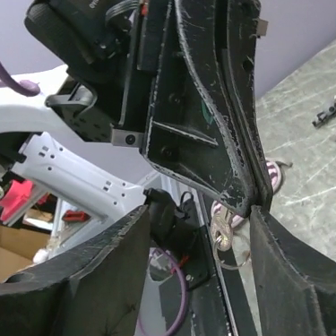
So which is further, the surface at (332, 65) or the surface at (52, 114)?
Probably the surface at (332, 65).
Is the surface at (60, 190) set back farther from the camera than the surface at (30, 260)?
No.
How far is the surface at (211, 110) from me, looking through this camera?
The surface at (211, 110) sits about 16.0 centimetres away.
Using depth, how far is the surface at (116, 240) from the surface at (211, 110)?
roughly 8.1 centimetres
Along the viewing direction, how far away is the surface at (116, 240)?
10.3 centimetres or so.
Give me the range from the camera to the surface at (93, 29).
The surface at (93, 29) sits about 24.6 centimetres away.
